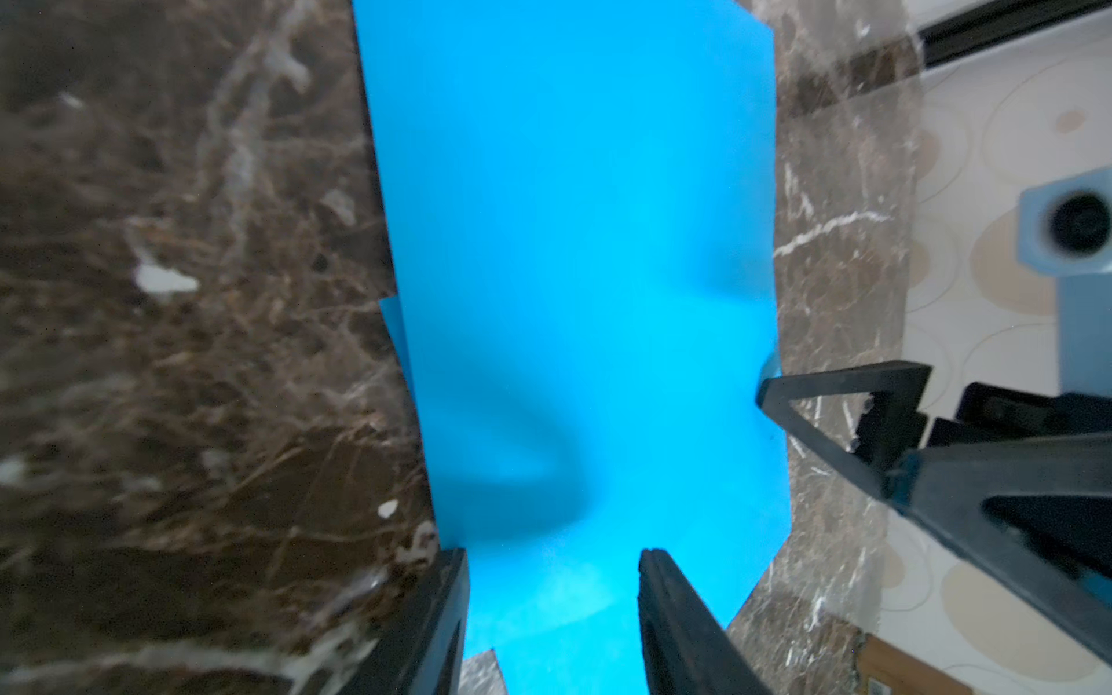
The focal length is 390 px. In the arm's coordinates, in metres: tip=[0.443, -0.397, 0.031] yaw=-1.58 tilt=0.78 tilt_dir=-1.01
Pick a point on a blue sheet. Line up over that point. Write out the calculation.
Blue sheet: at (573, 126)
Where the gripper would land: (515, 539)
Error right in the picture ≈ 0.019 m
Error up in the picture ≈ 0.107 m
Picture right, in the arm's axes = (cos(yaw), sin(yaw)) = (cos(-1.58), sin(-1.58)) = (-0.009, -1.000)
Picture up, in the arm's axes = (-sin(yaw), cos(yaw)) = (1.000, -0.009)
Move = error right × picture right + error up × picture up = 0.019 × (-0.009, -1.000) + 0.107 × (1.000, -0.009) = (0.107, -0.020) m
Target = tip + move = (0.443, -0.397) + (0.107, -0.020) = (0.550, -0.417) m
Length of the move = √(0.107² + (-0.020)²) = 0.109 m
Lined up before moving (within 0.02 m)? 0.109 ≥ 0.02, so no
